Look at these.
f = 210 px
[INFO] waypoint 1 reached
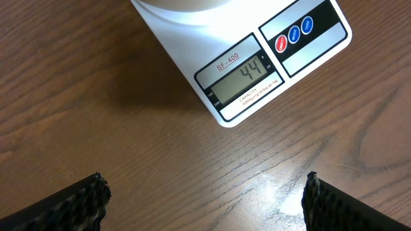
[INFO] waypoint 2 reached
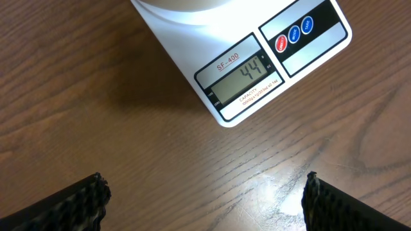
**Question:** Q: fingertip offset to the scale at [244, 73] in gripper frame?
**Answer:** 0.035 m right, 0.022 m up, 0.120 m forward

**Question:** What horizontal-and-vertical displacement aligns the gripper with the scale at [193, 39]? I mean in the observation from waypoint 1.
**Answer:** 0.012 m left, 0.051 m up

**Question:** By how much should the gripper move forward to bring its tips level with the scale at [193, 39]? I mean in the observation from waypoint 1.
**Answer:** 0.128 m

